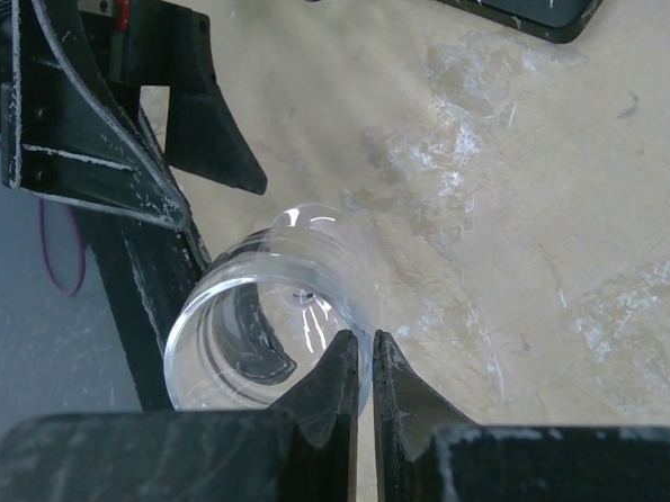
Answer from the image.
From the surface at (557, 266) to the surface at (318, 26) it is 30.2 cm.
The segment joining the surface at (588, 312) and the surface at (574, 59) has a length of 17.4 cm.
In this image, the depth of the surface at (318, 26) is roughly 44.8 cm.
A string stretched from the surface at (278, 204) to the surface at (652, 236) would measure 28.8 cm.
